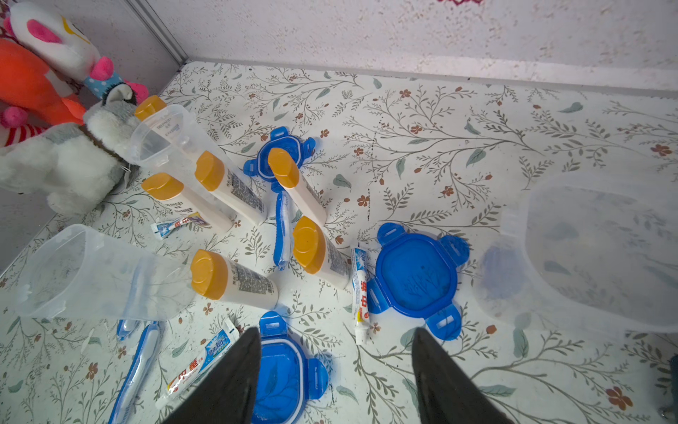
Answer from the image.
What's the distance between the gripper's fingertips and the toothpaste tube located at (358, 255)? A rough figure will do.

Approximately 0.19 metres

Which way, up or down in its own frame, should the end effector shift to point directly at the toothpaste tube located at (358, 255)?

Down

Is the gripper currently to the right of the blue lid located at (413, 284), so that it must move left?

No

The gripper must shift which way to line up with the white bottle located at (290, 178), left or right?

Left

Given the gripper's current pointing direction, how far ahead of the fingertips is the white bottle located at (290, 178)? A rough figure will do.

Approximately 0.16 metres

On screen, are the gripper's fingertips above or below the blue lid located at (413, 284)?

Below

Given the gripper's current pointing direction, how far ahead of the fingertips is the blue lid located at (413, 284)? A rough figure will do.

Approximately 0.14 metres

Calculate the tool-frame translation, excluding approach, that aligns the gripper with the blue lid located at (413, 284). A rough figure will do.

Right: 0.08 metres, down: 0.10 metres

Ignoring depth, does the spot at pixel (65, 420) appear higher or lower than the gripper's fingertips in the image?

Lower

